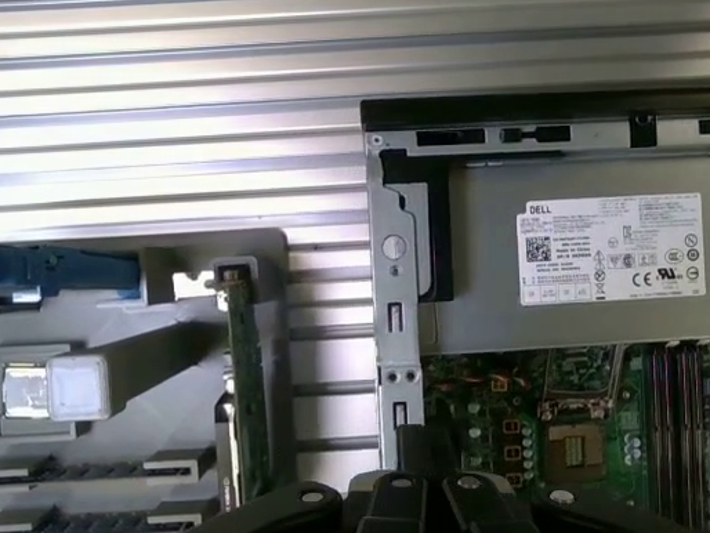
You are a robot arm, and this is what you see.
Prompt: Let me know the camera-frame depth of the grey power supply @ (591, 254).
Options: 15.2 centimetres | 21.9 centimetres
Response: 21.9 centimetres

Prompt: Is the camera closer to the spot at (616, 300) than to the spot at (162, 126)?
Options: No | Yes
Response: Yes

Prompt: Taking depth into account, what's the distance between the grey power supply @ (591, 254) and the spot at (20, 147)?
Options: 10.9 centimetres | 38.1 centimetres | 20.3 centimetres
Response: 38.1 centimetres

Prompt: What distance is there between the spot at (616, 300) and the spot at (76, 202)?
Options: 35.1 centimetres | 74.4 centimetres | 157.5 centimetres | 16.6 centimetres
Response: 35.1 centimetres

